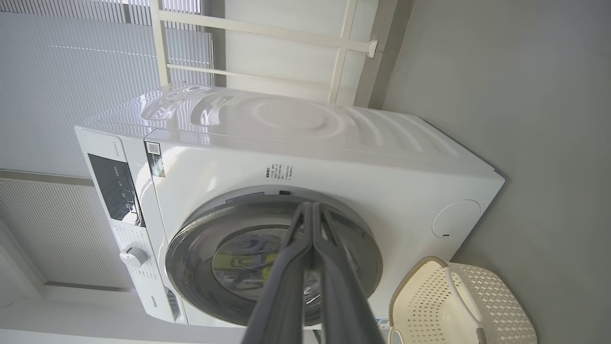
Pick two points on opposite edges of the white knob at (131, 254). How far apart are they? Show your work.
Actual size: about 5.1 cm
Endpoints: (125, 248), (142, 265)
Size in the image = sqrt((142 - 125)^2 + (265 - 248)^2) = 24 px
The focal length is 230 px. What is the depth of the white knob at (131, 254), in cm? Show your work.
Depth = focal length * actual size / size in the image = 230 * 5.1 / 24 = 48.9 cm
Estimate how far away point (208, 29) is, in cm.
97.1
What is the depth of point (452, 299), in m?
0.55
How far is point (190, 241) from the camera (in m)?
0.41
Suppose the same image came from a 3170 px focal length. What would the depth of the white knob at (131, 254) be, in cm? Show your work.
Depth = focal length * actual size / size in the image = 3170 * 5.1 / 24 = 673.6 cm
